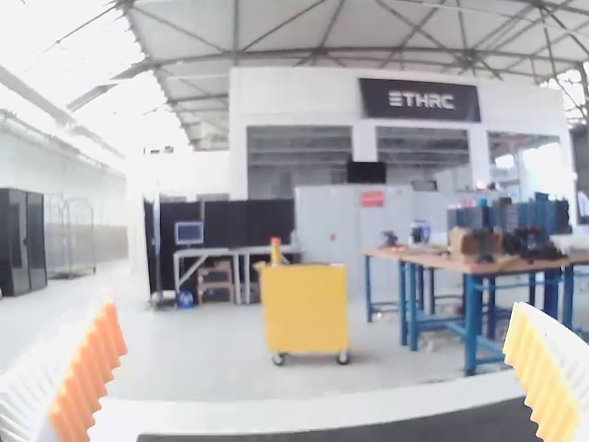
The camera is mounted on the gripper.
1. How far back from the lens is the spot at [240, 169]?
About 6.99 m.
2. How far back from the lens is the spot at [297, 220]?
About 6.67 m.
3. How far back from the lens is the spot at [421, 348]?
About 4.13 m.
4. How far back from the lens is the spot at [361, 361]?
About 3.87 m.
